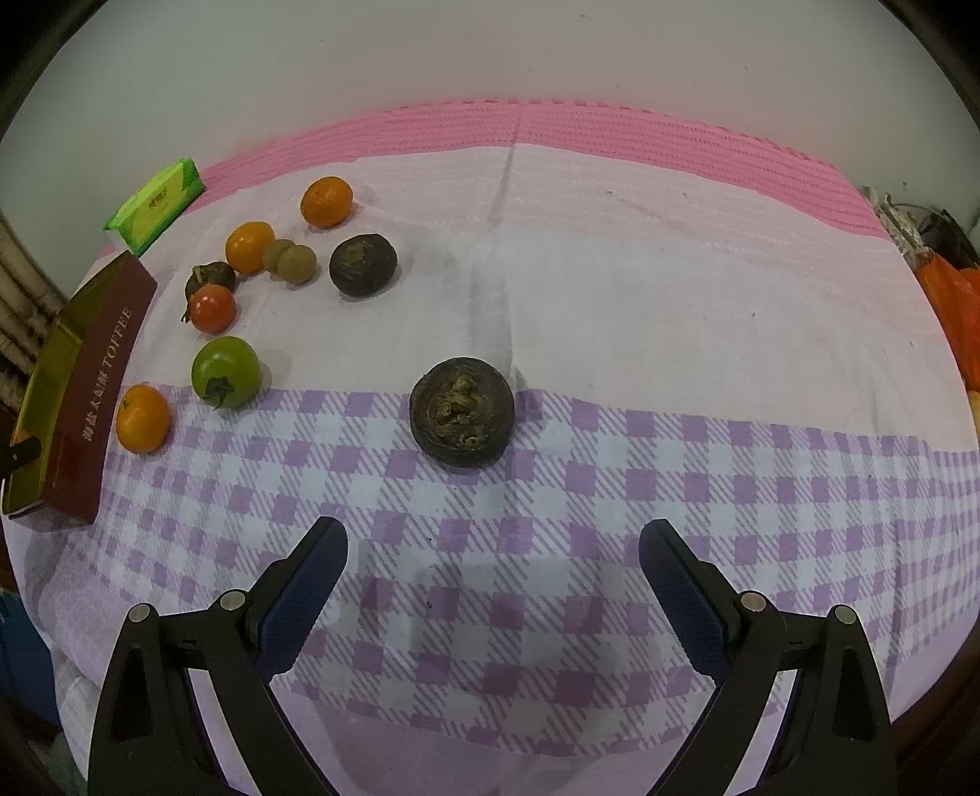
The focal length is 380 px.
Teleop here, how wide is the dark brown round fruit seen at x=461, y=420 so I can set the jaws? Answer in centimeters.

roughly 4.1 centimeters

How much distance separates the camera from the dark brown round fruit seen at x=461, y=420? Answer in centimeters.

Maybe 13.4 centimeters.

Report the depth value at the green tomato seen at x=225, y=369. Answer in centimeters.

Approximately 14.5 centimeters.

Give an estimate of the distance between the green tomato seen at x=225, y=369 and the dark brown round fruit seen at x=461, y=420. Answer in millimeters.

Around 118 millimeters.

